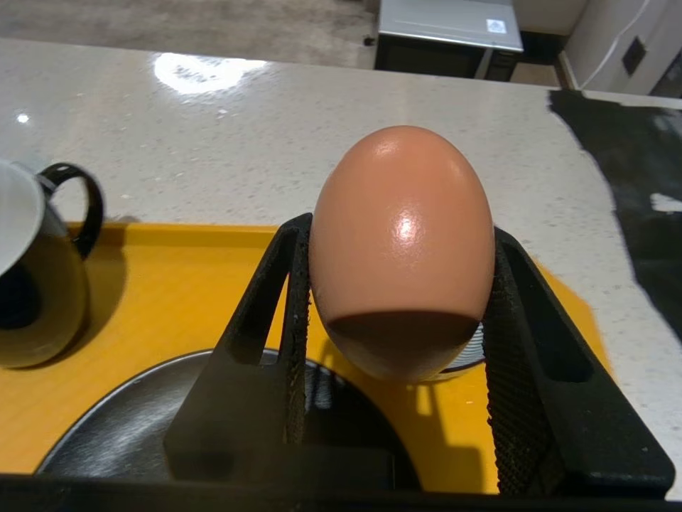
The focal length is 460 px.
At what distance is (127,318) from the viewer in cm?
28.8

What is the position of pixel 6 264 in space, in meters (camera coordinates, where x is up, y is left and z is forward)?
(-0.003, 0.142, 0.197)

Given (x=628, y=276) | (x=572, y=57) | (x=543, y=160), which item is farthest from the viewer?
(x=572, y=57)

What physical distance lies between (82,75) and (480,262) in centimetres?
43.6

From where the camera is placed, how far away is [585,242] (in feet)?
1.154

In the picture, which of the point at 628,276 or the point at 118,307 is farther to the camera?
the point at 628,276

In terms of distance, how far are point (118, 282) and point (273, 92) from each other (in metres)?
0.217

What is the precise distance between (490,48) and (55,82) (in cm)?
139.6

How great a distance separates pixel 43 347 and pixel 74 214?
11.5 cm

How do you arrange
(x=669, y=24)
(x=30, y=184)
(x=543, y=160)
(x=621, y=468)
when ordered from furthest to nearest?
(x=669, y=24) > (x=543, y=160) > (x=30, y=184) > (x=621, y=468)

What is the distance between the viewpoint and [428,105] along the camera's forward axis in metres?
0.422

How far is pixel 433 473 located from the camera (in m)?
0.252

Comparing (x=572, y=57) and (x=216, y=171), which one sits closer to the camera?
(x=216, y=171)

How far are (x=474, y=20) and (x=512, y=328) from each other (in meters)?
1.708

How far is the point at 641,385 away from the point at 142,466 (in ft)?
0.991

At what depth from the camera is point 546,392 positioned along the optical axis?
0.238 feet

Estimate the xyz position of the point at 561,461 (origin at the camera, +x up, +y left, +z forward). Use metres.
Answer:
(-0.029, -0.031, 0.063)

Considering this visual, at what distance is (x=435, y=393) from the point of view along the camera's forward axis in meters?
0.280

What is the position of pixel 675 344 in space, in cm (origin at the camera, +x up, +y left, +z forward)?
(-6.1, -23.1, 30.9)

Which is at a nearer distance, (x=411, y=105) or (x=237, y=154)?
(x=237, y=154)

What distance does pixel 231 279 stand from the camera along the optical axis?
12.15 inches

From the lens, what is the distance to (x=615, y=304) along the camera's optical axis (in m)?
0.323

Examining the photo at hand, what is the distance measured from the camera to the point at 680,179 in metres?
0.398
